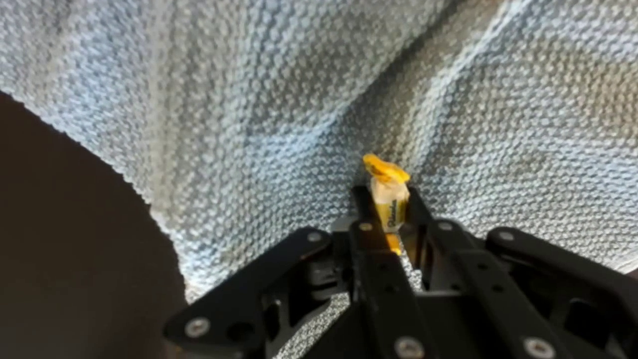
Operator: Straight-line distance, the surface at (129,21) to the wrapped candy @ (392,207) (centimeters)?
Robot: 11.5 centimeters
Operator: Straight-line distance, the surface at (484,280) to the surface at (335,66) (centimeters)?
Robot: 8.5 centimeters
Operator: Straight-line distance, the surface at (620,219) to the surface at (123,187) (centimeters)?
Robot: 23.7 centimeters
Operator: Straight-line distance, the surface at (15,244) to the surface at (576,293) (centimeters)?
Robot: 22.3 centimeters
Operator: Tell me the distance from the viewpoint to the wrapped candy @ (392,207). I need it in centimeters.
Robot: 14.9 centimeters
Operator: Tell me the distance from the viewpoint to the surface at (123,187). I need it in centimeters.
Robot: 16.0 centimeters
